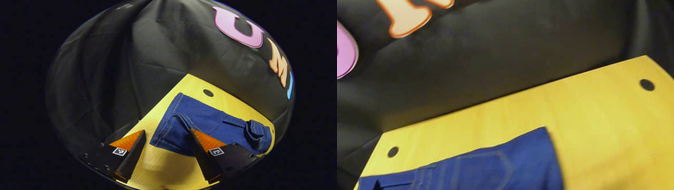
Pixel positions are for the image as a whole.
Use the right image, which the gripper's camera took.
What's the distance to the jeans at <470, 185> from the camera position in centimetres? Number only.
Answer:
33.7
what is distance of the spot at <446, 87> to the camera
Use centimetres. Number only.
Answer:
53.8
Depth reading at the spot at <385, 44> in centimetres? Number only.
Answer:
41.0
